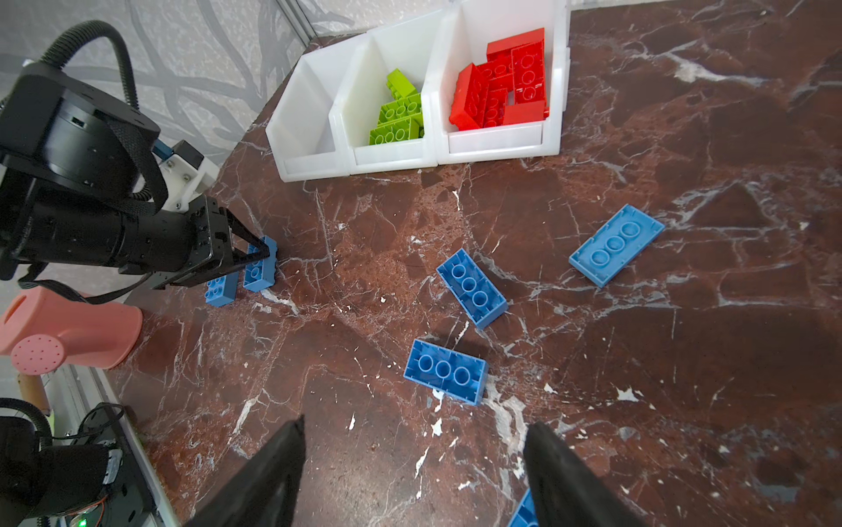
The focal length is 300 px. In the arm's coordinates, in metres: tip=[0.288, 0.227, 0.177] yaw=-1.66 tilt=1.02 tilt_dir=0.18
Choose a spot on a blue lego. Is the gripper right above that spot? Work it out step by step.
Blue lego: at (451, 372)
Going straight down, the gripper lands at: (491, 436)
Offset right in the picture: about -0.025 m
Offset up in the picture: about 0.044 m
Picture right, in the arm's axes = (cos(yaw), sin(yaw)) = (cos(-1.66), sin(-1.66)) = (-0.089, -0.996)
Picture up, in the arm's axes = (-sin(yaw), cos(yaw)) = (0.996, -0.089)
Move = offset right * picture right + offset up * picture up = -0.025 * (-0.089, -0.996) + 0.044 * (0.996, -0.089) = (0.046, 0.021) m
New position = tip + move = (0.288, 0.227) + (0.046, 0.021) = (0.334, 0.248) m
Distance to move = sqrt(0.046^2 + 0.021^2) = 0.051 m
Lined up (within 0.02 m)? 0.051 >= 0.02, so no
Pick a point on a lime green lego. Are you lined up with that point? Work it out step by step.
Lime green lego: at (401, 88)
Going straight down, the gripper lands at: (491, 436)
Offset right in the picture: about -0.058 m
Offset up in the picture: about 0.380 m
Picture right, in the arm's axes = (cos(yaw), sin(yaw)) = (cos(-1.66), sin(-1.66)) = (-0.089, -0.996)
Picture up, in the arm's axes = (-sin(yaw), cos(yaw)) = (0.996, -0.089)
Move = offset right * picture right + offset up * picture up = -0.058 * (-0.089, -0.996) + 0.380 * (0.996, -0.089) = (0.384, 0.024) m
New position = tip + move = (0.288, 0.227) + (0.384, 0.024) = (0.672, 0.251) m
Distance to move = sqrt(0.384^2 + 0.024^2) = 0.385 m
Lined up (within 0.02 m)? 0.385 >= 0.02, so no
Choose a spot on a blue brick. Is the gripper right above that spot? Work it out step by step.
Blue brick: at (629, 231)
Going straight down, the gripper lands at: (491, 436)
Offset right in the picture: about 0.131 m
Offset up in the picture: about 0.136 m
Picture right, in the arm's axes = (cos(yaw), sin(yaw)) = (cos(-1.66), sin(-1.66)) = (-0.089, -0.996)
Picture up, in the arm's axes = (-sin(yaw), cos(yaw)) = (0.996, -0.089)
Move = offset right * picture right + offset up * picture up = 0.131 * (-0.089, -0.996) + 0.136 * (0.996, -0.089) = (0.124, -0.143) m
New position = tip + move = (0.288, 0.227) + (0.124, -0.143) = (0.412, 0.084) m
Distance to move = sqrt(0.124^2 + (-0.143)^2) = 0.189 m
Lined up (within 0.02 m)? 0.189 >= 0.02, so no
